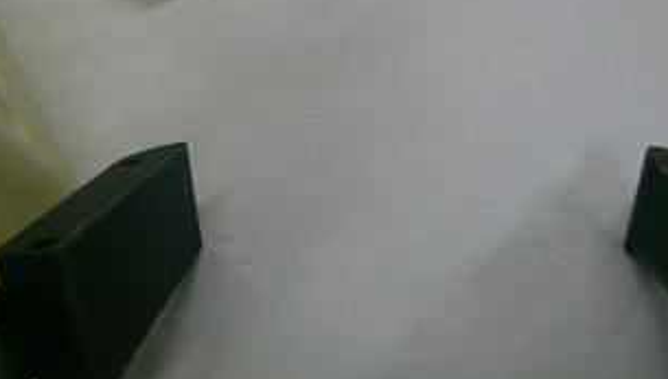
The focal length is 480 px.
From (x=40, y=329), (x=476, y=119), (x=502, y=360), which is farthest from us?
(x=476, y=119)

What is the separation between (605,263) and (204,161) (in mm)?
90

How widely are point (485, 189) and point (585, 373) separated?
4.1 cm

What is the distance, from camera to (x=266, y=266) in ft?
0.330

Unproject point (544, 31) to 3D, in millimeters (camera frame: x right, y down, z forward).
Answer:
(55, -42, 119)

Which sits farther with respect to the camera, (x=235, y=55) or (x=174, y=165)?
(x=235, y=55)

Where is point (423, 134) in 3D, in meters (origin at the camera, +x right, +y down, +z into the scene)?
(0.021, -0.013, 0.109)

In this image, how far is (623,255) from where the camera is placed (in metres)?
0.094

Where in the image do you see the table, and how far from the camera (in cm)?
(412, 79), 11.6 cm

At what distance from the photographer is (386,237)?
10.0cm

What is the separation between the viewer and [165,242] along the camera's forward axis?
0.269 feet

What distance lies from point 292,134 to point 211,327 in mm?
45

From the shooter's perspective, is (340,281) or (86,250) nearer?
(86,250)

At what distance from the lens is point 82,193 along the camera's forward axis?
0.074m

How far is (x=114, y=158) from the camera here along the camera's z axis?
11.3 cm

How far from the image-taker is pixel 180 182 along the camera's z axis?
0.086m

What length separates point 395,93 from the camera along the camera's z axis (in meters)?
0.115

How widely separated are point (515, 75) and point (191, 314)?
0.092 meters
